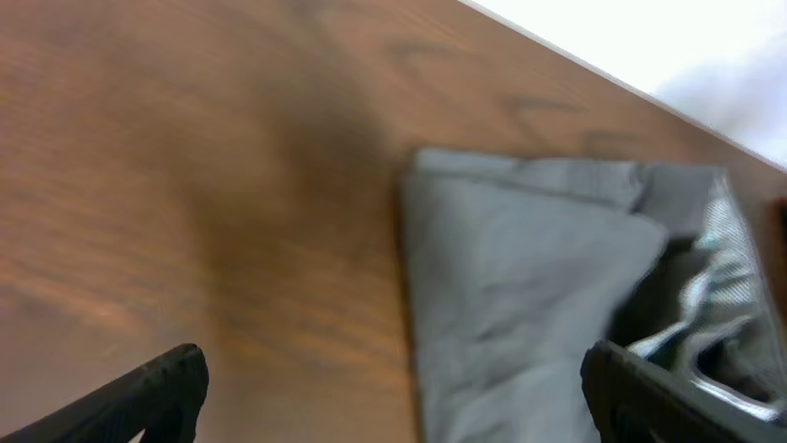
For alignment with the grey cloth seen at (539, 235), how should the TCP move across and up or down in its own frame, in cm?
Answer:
9.0 centimeters to the right, 4.6 centimeters down.
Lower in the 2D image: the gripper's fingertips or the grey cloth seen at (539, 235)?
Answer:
The gripper's fingertips.
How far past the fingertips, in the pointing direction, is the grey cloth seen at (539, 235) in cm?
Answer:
15.2 centimeters.
